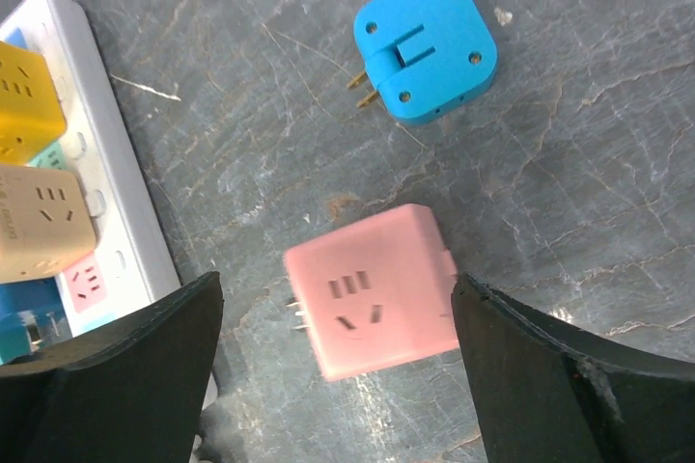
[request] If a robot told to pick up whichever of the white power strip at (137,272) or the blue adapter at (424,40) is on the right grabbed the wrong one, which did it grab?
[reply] the white power strip
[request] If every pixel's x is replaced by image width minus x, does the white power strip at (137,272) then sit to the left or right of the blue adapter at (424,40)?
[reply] right
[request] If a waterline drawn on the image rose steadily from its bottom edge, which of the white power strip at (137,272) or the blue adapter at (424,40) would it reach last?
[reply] the blue adapter
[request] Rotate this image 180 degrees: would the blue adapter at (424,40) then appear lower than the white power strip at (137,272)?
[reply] yes
